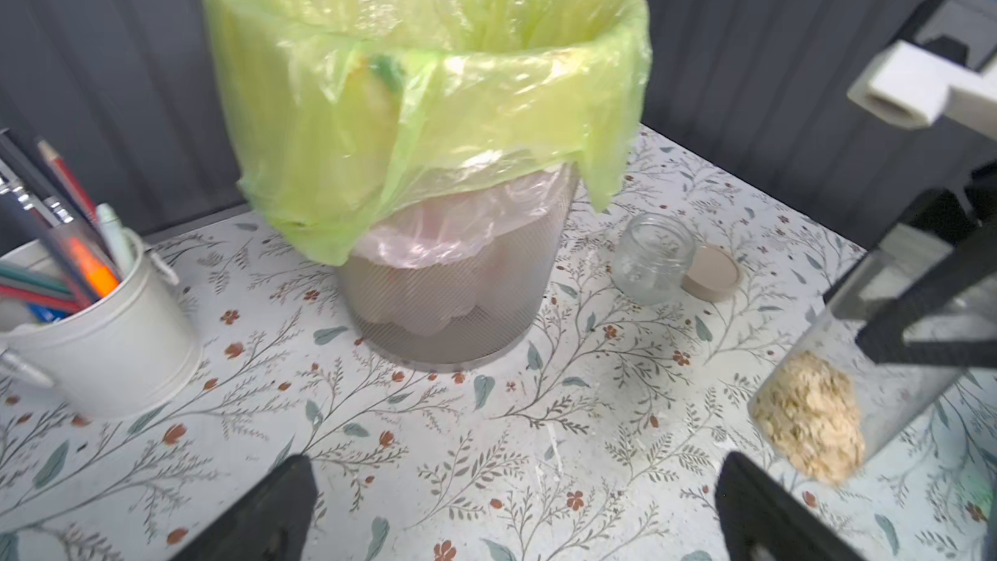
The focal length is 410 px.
(1) To be placed on the yellow-green bag located at (x=428, y=129), does the empty squat jar located at (x=654, y=258) have to go down or up in the frame?
Solution: up
(2) Horizontally in the photo, is the path from the empty squat jar located at (x=654, y=258) to the yellow-green bag located at (x=428, y=129) to the right or to the left?
Solution: left
(3) depth check: moving the empty squat jar located at (x=654, y=258) to the yellow-green bag located at (x=428, y=129), does it go closer to the camera or farther from it?
Solution: closer
